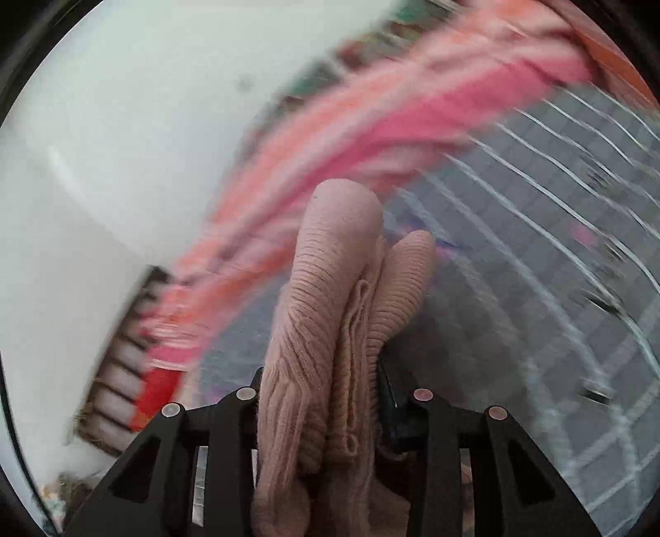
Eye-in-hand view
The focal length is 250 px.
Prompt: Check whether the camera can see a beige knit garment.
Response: yes

